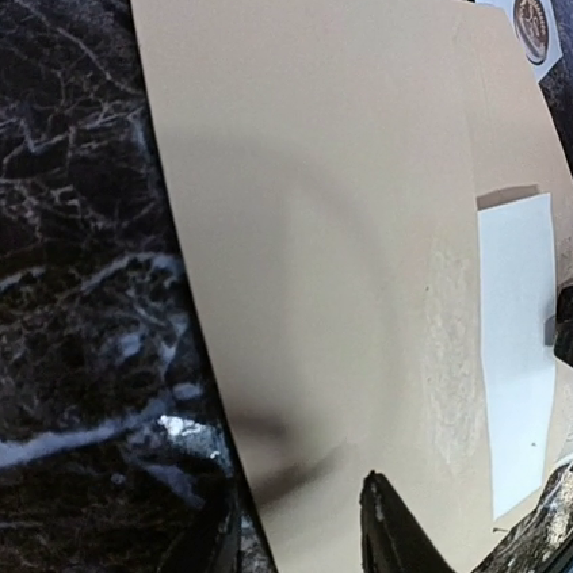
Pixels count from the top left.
Input: How far do I need to slide sideways to line up with the envelope at pixel (340, 122)?
Output: 0.9cm right
Input: Up or down, in the image from the gripper's camera, to point the fingers at the envelope at pixel (340, 122)?
Output: up
Input: How far forward along the gripper's axis does the envelope at pixel (340, 122) sit relative to the gripper's fingertips?
Output: 4.5cm
